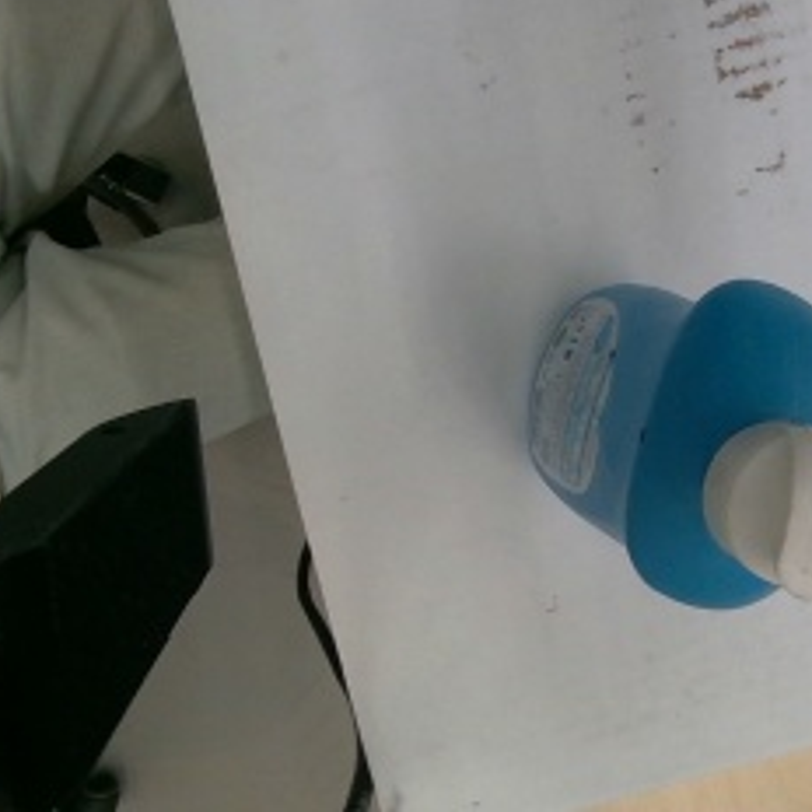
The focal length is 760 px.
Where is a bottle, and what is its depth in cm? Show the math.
Position in the image: (691, 393)
Edges: (693, 307), (702, 604)
Size in the image = sqrt((702 - 693)^2 + (604 - 307)^2) = 297 px
Actual size: about 7.5 cm
Depth = focal length * actual size / size in the image = 760 * 7.5 / 297 = 19.2 cm
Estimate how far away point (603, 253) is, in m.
0.338
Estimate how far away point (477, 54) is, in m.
0.324
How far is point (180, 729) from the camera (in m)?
1.071
